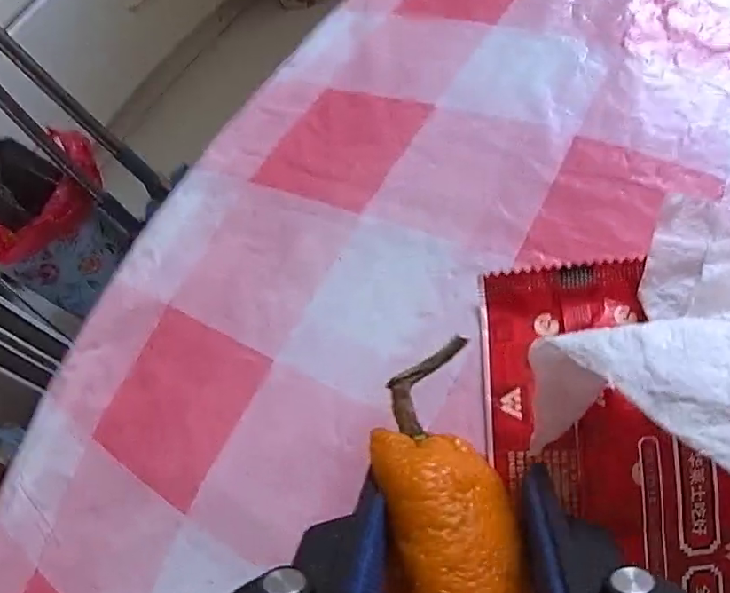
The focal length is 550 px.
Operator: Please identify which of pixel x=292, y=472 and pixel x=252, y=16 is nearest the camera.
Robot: Pixel x=292, y=472
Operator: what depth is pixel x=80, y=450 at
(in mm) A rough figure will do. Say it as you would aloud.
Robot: One hundred seventy-two millimetres
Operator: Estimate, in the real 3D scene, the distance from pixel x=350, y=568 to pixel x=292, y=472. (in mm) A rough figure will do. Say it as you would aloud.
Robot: Sixty millimetres
